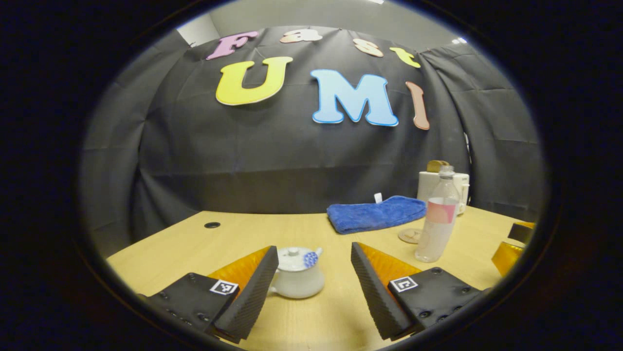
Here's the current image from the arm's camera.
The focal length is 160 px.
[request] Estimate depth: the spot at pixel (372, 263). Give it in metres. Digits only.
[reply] 0.095
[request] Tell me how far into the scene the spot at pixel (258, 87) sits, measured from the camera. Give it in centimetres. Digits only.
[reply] 51.8
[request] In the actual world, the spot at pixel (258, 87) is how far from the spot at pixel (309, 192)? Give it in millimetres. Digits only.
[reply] 545
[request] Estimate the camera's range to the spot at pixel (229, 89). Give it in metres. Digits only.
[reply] 0.503
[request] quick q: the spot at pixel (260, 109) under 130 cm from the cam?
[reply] Yes.
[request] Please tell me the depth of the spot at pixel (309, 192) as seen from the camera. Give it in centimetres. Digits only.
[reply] 59.2
